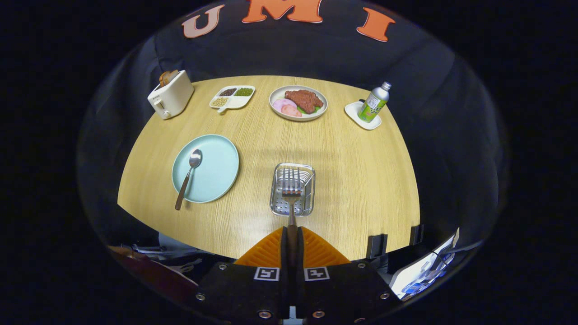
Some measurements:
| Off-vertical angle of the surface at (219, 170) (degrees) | 87 |
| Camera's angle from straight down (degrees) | 25 |
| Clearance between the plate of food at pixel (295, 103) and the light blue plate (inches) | 7.1 |
